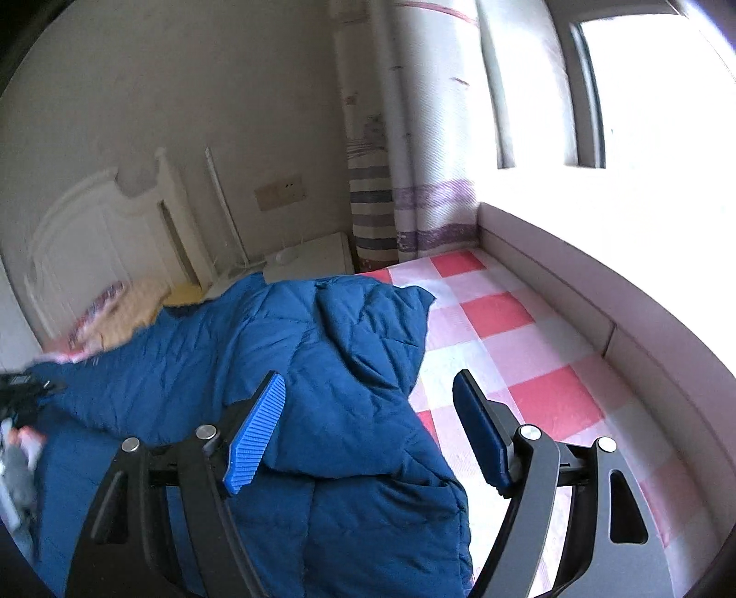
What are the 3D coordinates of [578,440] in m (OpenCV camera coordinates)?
(0.132, 0.086, 0.127)

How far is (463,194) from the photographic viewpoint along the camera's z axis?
0.318m

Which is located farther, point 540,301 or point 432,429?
point 540,301

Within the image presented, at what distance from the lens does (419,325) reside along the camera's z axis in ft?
0.752

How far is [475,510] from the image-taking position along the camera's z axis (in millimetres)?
117

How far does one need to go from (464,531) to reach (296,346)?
0.531 feet

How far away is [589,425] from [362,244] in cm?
68.2

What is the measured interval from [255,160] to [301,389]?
3.098ft

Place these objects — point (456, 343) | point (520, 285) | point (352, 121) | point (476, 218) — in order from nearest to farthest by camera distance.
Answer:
point (456, 343)
point (520, 285)
point (476, 218)
point (352, 121)

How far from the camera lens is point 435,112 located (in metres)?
0.250

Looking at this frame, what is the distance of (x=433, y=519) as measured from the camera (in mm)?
100

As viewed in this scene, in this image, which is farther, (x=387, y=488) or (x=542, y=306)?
(x=542, y=306)

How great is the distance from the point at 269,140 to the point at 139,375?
867 millimetres

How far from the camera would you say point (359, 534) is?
0.100 meters

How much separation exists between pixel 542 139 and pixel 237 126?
92.1 cm

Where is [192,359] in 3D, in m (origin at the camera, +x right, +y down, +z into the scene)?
(-0.172, 0.054, 0.233)

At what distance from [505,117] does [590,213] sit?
1.026 ft

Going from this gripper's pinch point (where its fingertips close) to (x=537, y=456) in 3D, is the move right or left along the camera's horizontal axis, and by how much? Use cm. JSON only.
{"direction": "right", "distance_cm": 4.4}

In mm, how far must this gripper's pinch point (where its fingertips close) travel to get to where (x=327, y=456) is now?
48

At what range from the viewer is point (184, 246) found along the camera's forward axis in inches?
35.52

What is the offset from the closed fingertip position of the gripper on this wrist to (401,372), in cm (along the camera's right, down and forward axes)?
(2.0, 1.0, 6.0)

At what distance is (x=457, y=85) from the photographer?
22.8cm

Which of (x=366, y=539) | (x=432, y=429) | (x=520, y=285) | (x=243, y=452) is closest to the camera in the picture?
(x=243, y=452)

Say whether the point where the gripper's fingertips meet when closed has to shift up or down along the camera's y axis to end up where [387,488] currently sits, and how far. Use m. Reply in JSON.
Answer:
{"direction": "down", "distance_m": 0.053}

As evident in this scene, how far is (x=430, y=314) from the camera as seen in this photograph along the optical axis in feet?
0.902

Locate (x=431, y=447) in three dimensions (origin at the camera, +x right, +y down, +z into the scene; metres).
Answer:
(0.032, 0.074, 0.131)

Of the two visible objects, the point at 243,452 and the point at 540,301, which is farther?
the point at 540,301
